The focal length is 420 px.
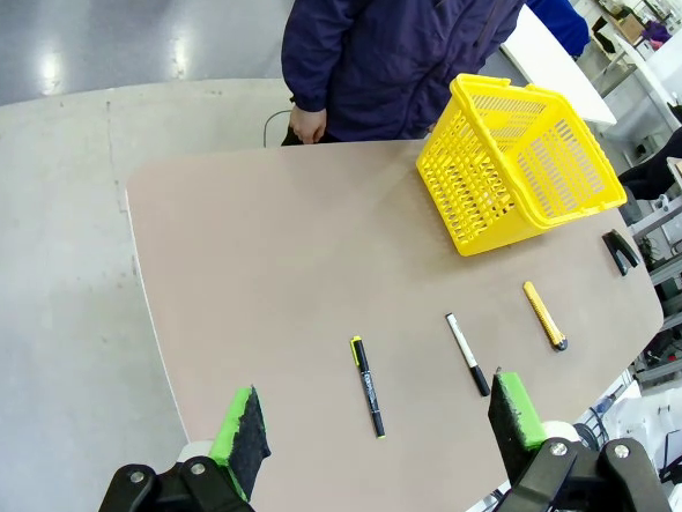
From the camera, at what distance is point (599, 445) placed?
0.84 meters

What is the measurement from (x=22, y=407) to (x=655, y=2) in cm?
484.3

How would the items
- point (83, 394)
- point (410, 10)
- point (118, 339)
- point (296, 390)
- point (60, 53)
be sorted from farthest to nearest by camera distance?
point (60, 53) > point (118, 339) > point (83, 394) > point (410, 10) > point (296, 390)

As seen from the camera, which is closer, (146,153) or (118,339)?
(118,339)

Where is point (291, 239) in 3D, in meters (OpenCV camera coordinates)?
(-0.066, -0.022, 0.557)

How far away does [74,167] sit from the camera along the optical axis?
4.365 ft

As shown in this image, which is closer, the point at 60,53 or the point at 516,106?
the point at 516,106

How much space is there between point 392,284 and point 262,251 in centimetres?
19.1

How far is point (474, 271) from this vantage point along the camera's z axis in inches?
26.48

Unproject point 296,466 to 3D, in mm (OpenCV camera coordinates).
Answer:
(-53, 242, 438)

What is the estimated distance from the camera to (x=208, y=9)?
77.47 inches

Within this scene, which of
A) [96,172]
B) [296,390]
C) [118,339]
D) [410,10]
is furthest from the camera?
[96,172]

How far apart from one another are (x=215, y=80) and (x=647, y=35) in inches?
141.00

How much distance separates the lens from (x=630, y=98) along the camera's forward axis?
2.56 metres

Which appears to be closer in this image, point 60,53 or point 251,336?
point 251,336

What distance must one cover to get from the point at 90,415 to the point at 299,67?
1117 mm

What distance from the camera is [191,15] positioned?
1903 millimetres

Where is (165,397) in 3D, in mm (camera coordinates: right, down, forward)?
(-542, 427, 1157)

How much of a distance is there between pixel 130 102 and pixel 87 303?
0.89m

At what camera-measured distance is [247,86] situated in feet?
5.98

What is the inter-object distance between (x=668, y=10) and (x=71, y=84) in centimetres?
436.3

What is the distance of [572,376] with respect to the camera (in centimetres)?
67.5

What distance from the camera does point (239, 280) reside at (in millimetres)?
505
